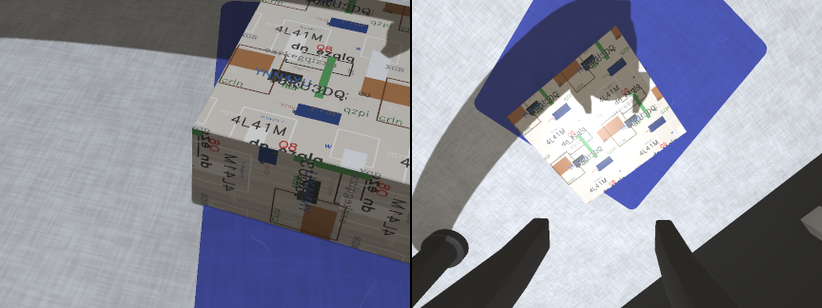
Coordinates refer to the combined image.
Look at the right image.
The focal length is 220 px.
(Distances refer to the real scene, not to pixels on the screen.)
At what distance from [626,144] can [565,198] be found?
0.205 metres

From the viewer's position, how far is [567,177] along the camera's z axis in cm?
38.7

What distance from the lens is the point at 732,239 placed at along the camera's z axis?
1.324 metres

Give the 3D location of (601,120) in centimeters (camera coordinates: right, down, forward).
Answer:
(-2.7, -5.6, 36.4)

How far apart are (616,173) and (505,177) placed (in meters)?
0.250

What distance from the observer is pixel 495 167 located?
0.455 m

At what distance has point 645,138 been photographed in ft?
1.237

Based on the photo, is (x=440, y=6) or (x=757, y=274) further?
(x=757, y=274)

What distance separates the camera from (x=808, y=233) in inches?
53.03

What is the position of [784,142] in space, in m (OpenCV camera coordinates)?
(0.373, -0.025, 0.481)

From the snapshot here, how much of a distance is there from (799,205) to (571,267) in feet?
4.652

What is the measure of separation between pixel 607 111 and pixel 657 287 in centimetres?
141.0

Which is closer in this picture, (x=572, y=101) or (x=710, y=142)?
(x=572, y=101)

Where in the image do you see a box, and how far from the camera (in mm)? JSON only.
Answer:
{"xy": [598, 118], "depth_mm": 363}

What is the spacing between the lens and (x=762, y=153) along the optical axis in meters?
0.485

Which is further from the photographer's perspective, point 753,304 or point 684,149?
point 753,304

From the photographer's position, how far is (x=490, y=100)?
1.372 ft

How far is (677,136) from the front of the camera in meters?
0.379
